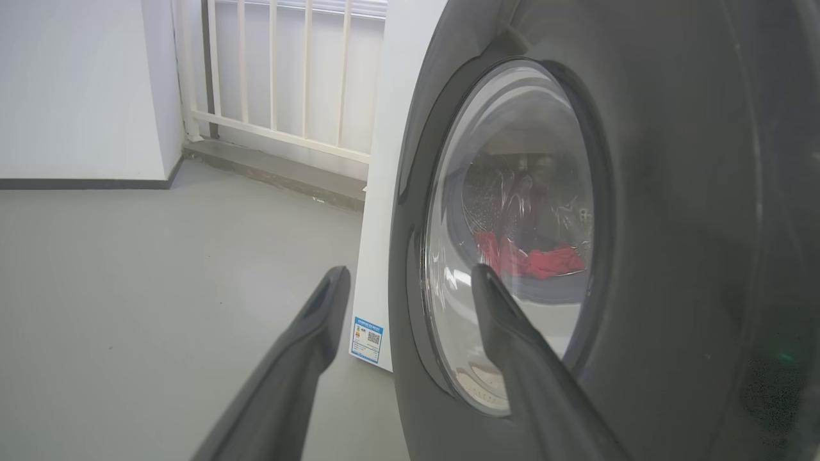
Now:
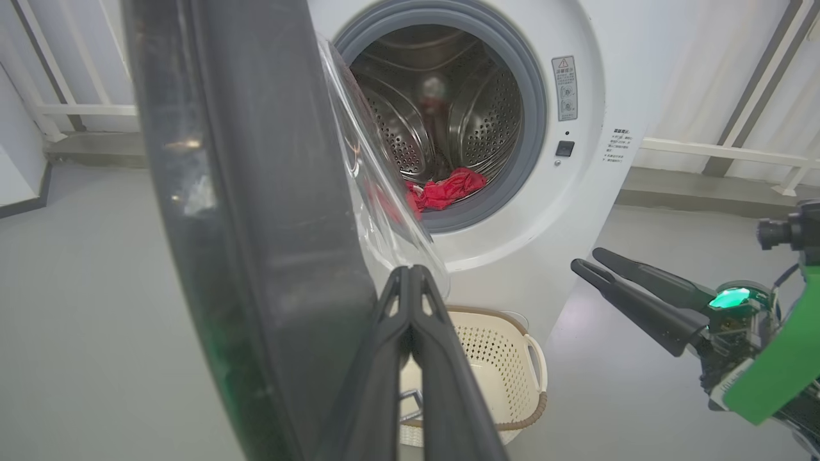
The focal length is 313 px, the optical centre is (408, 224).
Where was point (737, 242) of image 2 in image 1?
out of view
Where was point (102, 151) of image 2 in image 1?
[227, 158]
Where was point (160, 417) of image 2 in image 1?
[206, 412]
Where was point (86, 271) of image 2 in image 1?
[182, 253]
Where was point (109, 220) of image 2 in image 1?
[213, 216]
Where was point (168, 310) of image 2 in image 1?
[241, 309]
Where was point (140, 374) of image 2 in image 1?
[200, 363]
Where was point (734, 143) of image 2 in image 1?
out of view
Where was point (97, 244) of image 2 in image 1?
[197, 233]
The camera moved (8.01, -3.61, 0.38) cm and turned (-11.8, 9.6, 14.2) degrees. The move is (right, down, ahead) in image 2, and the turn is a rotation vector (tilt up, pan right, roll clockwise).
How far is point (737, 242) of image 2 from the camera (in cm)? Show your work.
Match in image 1: out of view, so can't triangulate
Depth by eye ~ 103.6 cm
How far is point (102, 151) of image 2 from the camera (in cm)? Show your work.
Match in image 1: (227, 158)
Lens distortion: too large to triangulate
Depth by eye ~ 117.8 cm
